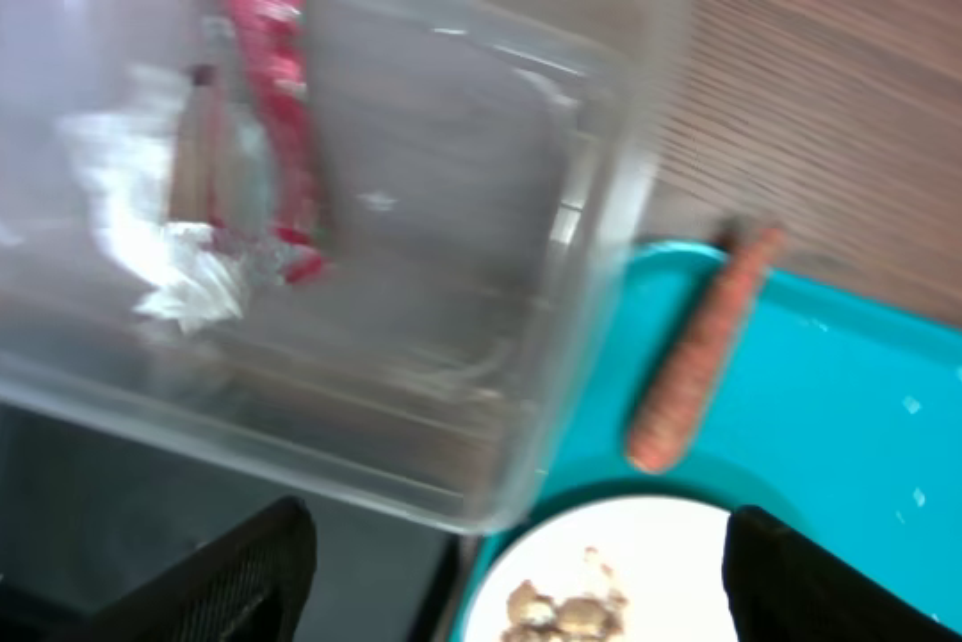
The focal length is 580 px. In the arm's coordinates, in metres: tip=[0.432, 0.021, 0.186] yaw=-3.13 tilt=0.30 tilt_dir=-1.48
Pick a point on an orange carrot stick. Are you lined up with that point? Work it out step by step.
Orange carrot stick: pixel (684, 384)
Spot straight below the gripper: (528, 333)
Error right in the picture ≈ 0.069 m
Error up in the picture ≈ -0.018 m
Picture right, in the arm's axes = (cos(yaw), sin(yaw)) = (cos(-3.13), sin(-3.13)) = (-1.000, -0.012)
Picture up, in the arm's axes = (-sin(yaw), cos(yaw)) = (0.012, -1.000)
Move = error right × picture right + error up × picture up = 0.069 × (-1.000, -0.012) + (-0.018) × (0.012, -1.000) = (-0.069, 0.017) m
New position = tip + move = (0.432, 0.021) + (-0.069, 0.017) = (0.363, 0.038) m
Length of the move = √((-0.069)² + 0.017²) = 0.071 m
Lined up (within 0.02 m)? 0.071 ≥ 0.02, so no
